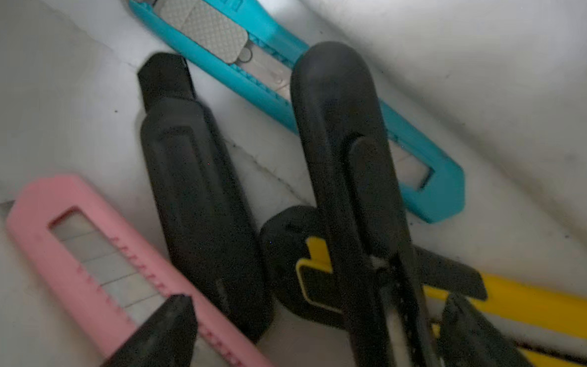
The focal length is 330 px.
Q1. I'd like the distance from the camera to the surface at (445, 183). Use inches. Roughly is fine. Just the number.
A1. 5

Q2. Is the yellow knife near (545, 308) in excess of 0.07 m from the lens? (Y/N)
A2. Y.

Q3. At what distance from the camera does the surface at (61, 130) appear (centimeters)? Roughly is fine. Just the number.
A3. 14

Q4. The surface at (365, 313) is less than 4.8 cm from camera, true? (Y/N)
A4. N.

